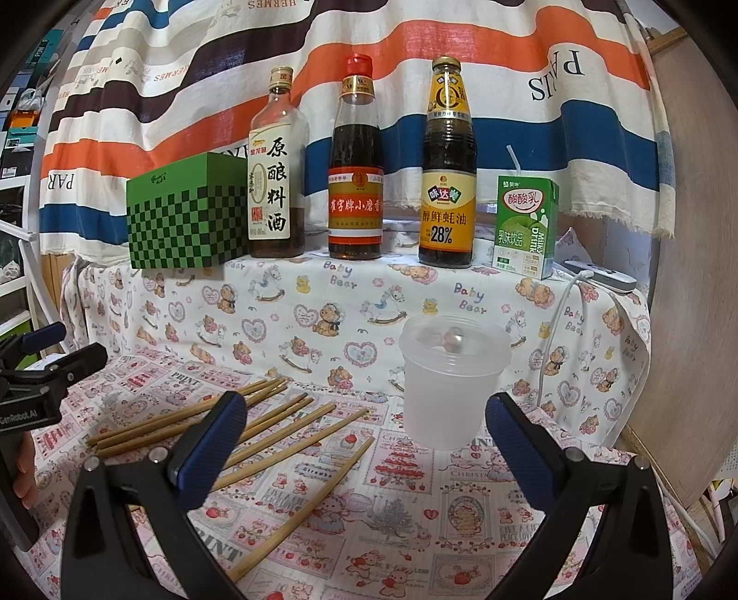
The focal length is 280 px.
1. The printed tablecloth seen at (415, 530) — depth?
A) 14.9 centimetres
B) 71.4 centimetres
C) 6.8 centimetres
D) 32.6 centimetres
A
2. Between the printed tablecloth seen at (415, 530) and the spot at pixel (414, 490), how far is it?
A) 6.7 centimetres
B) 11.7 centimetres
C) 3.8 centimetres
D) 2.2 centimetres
C
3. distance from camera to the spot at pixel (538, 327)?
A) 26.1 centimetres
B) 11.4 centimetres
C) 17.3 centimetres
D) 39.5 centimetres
A
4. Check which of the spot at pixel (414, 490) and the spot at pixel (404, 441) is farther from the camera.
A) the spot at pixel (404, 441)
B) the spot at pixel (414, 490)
A
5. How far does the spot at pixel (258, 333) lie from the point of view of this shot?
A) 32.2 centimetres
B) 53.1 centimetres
A
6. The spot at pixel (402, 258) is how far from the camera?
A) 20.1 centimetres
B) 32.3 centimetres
B
